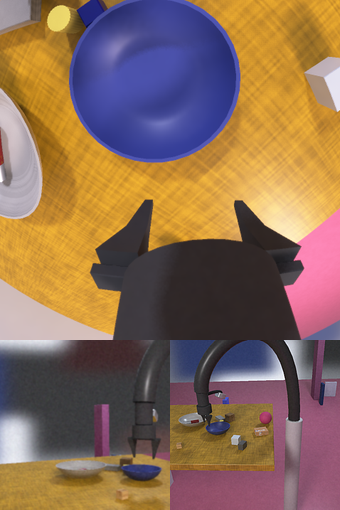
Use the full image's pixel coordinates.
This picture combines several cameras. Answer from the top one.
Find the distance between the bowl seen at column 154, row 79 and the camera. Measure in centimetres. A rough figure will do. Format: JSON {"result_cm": 16}
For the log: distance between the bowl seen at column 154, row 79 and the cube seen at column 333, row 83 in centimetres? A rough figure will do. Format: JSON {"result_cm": 14}
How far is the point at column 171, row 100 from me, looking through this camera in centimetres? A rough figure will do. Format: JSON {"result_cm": 17}
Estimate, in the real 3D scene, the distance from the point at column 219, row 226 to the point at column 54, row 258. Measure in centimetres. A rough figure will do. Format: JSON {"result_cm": 26}
